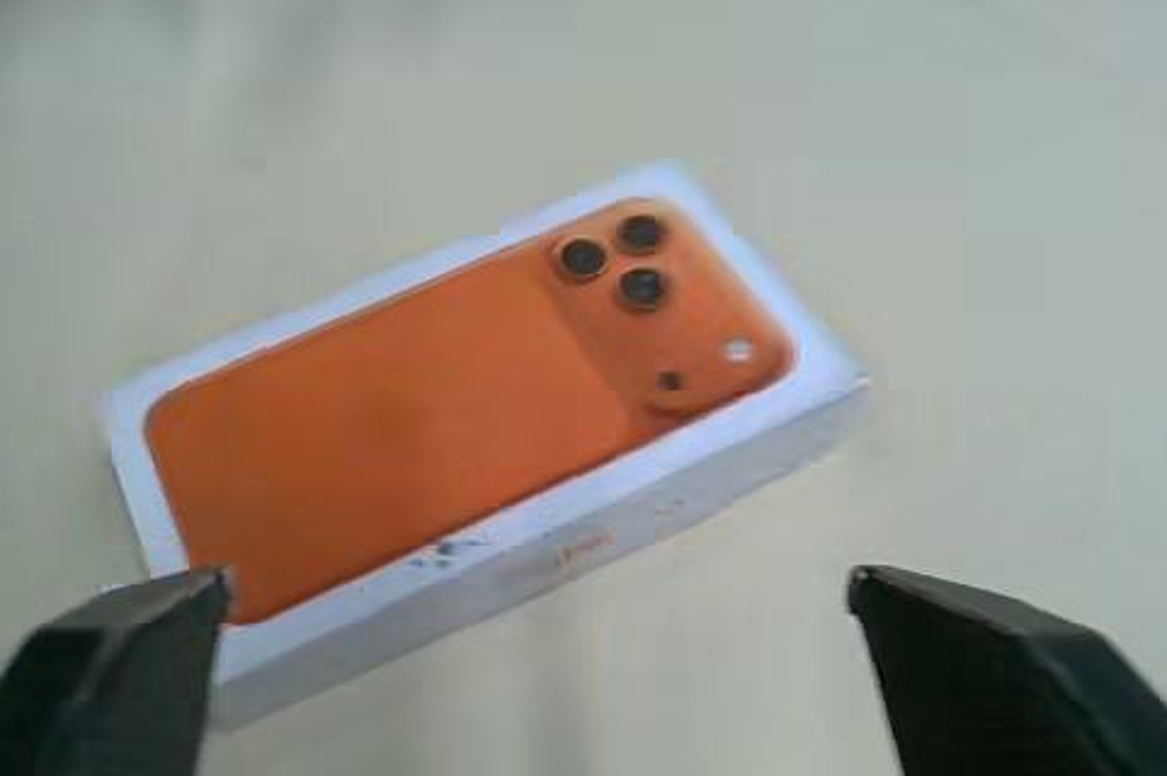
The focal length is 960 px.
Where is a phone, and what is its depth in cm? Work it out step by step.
Position in the image: (632, 282)
Opposite edges: (176, 522), (738, 277)
Span in the image = √((738 - 176)² + (522 - 277)²) = 613 px
True span ≈ 14.1 cm
Distance = focal length · true span / span in the image = 960 · 14.1 / 613 = 22.1 cm
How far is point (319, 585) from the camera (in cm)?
19.6
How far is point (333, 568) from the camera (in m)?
0.198
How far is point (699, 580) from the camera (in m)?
0.222
